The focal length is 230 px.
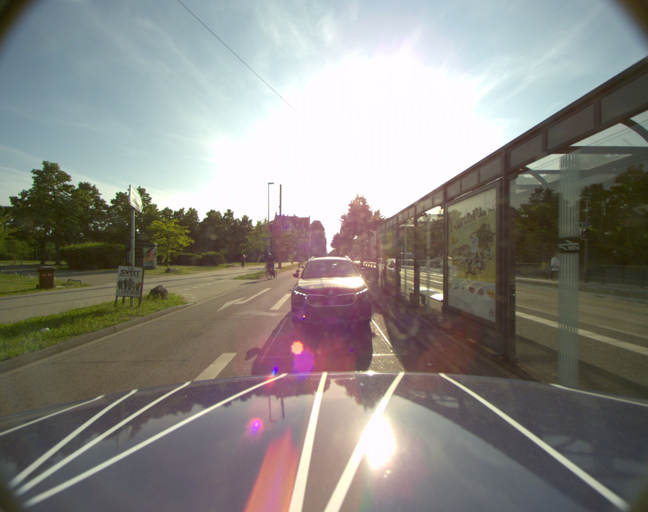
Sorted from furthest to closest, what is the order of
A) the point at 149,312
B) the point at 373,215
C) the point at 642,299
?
the point at 373,215
the point at 642,299
the point at 149,312

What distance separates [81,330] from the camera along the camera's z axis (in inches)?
197

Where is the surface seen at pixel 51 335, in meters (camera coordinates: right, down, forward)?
(-5.68, 1.59, 4.72)

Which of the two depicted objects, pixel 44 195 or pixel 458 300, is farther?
pixel 44 195

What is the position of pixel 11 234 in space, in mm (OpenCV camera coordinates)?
(-23644, -1830, 17125)

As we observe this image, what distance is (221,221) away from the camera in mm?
53366

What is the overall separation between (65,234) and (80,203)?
16.8 ft

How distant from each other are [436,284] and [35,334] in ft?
52.2

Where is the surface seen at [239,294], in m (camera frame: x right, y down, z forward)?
(-3.93, 1.66, 10.38)

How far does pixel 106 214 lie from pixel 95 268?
1862 cm

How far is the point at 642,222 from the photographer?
19.3 meters

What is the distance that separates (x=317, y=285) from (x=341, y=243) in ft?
96.7

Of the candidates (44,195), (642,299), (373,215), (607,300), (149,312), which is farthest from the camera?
(44,195)

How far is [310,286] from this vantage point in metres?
5.26

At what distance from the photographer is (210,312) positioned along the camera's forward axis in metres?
7.14

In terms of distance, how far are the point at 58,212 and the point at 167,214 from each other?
13329mm

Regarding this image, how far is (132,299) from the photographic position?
6.44 m

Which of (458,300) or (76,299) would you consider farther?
(76,299)

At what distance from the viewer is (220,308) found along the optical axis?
7.75 metres

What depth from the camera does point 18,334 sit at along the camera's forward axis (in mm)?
4499

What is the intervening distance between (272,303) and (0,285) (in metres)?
15.5

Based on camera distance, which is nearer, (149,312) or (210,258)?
(149,312)

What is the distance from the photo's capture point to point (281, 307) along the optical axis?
25.3 ft
